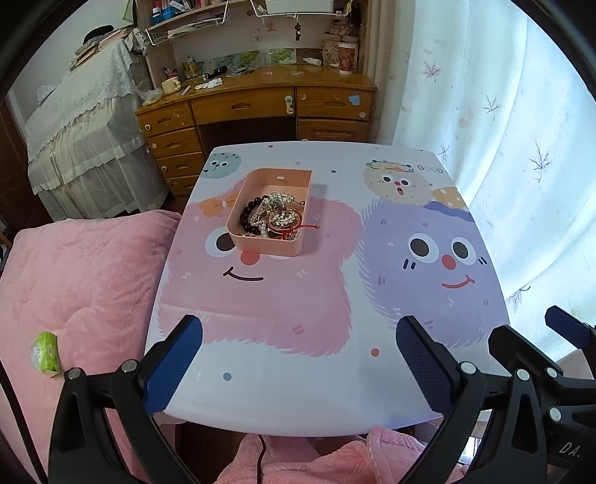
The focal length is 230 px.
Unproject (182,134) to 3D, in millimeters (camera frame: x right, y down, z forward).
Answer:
(-590, -560, 989)

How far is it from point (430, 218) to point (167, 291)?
535 mm

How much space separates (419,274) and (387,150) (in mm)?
390

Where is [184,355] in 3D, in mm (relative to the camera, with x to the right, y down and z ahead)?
(-50, 49, 84)

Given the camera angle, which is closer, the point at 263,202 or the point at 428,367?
the point at 428,367

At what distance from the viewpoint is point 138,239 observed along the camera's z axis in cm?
58.6

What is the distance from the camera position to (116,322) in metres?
0.446

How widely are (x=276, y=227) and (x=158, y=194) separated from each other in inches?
50.52

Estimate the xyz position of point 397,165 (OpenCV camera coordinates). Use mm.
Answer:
(257, -200, 537)

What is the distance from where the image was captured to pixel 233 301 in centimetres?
34.3

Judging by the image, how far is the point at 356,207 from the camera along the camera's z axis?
1.471ft

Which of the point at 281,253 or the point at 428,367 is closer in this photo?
the point at 428,367

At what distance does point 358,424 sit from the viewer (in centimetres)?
23.0

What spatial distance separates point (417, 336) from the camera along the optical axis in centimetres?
8.5

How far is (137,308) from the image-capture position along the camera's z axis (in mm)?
497

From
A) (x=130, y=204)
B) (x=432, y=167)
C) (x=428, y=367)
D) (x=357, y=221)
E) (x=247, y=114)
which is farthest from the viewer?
(x=130, y=204)

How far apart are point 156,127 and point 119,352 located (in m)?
1.064

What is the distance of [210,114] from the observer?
912 mm

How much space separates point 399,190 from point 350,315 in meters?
0.315

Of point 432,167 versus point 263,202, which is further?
point 432,167

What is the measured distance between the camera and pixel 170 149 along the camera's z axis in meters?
1.055

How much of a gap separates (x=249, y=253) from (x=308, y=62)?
126.6cm

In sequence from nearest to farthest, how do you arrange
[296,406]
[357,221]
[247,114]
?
[296,406]
[357,221]
[247,114]
